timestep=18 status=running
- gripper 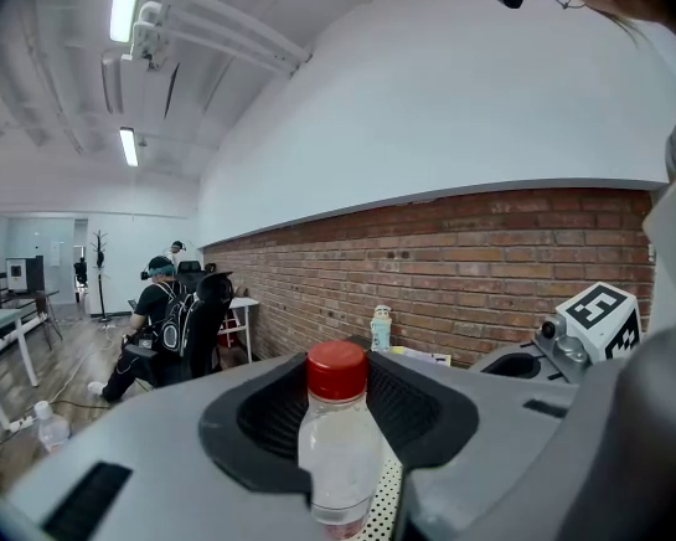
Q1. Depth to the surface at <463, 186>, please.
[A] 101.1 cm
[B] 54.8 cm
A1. [B] 54.8 cm

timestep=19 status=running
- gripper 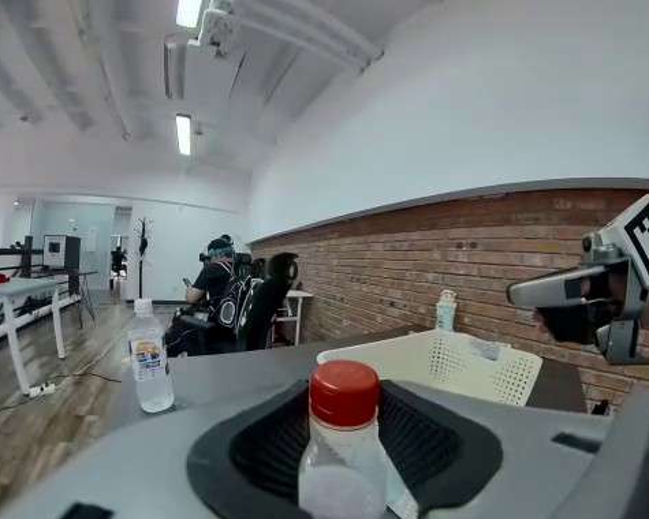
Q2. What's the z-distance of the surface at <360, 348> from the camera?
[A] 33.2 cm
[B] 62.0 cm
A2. [A] 33.2 cm

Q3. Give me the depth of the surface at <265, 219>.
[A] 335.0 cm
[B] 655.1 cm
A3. [A] 335.0 cm

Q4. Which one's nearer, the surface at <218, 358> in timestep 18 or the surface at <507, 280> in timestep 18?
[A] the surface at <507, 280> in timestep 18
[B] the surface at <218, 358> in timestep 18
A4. [A] the surface at <507, 280> in timestep 18

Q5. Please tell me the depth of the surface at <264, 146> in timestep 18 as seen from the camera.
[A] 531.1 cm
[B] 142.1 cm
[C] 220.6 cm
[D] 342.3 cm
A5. [B] 142.1 cm

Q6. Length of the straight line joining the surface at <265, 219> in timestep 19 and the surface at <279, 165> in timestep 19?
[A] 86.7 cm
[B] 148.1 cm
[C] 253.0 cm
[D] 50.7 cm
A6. [A] 86.7 cm

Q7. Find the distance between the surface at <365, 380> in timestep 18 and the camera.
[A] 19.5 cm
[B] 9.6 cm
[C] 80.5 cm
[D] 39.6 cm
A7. [B] 9.6 cm

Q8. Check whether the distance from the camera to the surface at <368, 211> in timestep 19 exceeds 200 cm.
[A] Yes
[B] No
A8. [B] No

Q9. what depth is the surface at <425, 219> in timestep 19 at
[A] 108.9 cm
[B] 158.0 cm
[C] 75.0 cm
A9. [A] 108.9 cm

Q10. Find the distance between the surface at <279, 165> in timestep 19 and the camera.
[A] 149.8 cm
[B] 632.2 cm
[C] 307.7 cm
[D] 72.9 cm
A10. [C] 307.7 cm

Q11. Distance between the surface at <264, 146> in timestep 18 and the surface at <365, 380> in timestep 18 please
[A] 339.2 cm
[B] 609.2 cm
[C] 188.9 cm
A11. [C] 188.9 cm

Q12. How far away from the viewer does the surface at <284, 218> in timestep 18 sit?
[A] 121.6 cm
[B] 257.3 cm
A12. [A] 121.6 cm

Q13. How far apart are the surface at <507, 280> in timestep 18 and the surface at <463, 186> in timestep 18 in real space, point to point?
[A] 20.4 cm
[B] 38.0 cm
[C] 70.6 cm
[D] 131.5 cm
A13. [B] 38.0 cm

